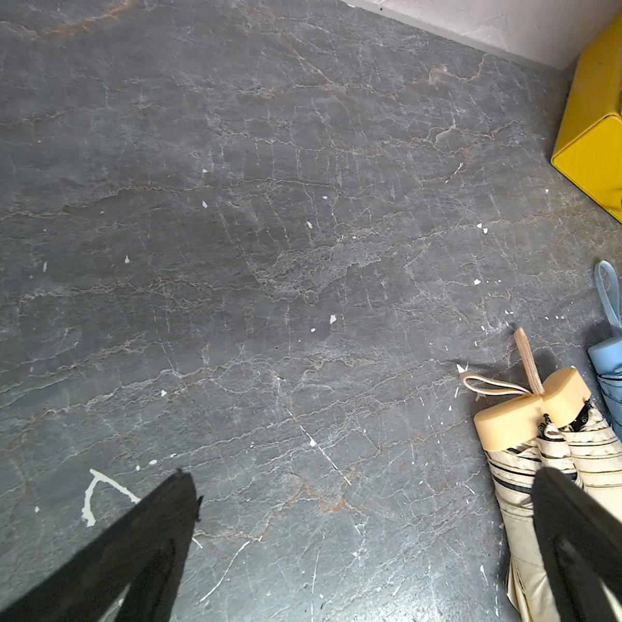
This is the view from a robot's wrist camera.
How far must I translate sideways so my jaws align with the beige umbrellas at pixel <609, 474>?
Right: 18.1 centimetres.
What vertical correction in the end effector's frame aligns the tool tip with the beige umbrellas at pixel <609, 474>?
Down: 13.7 centimetres.
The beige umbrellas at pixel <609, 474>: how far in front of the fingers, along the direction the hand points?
11.1 centimetres.
